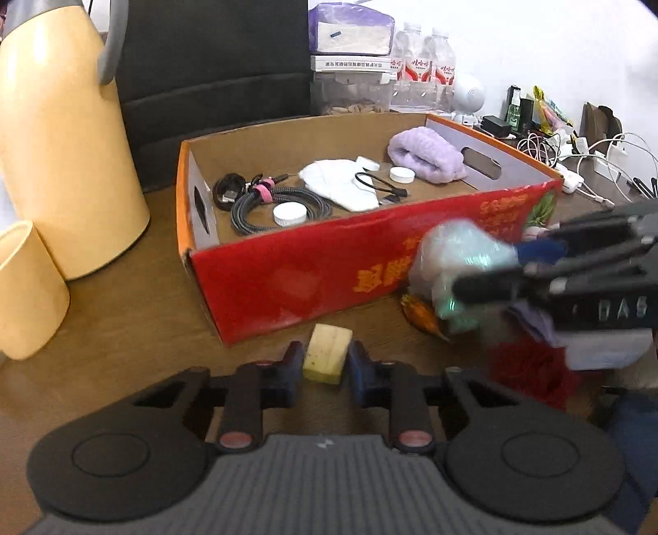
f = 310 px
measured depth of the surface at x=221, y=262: 13 centimeters
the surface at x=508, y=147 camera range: 27 centimeters
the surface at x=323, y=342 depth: 15 centimeters
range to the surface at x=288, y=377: 10 centimeters
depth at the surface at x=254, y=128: 30 centimeters
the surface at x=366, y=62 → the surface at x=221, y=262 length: 32 centimeters
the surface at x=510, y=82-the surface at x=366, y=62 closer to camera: The surface at x=366, y=62
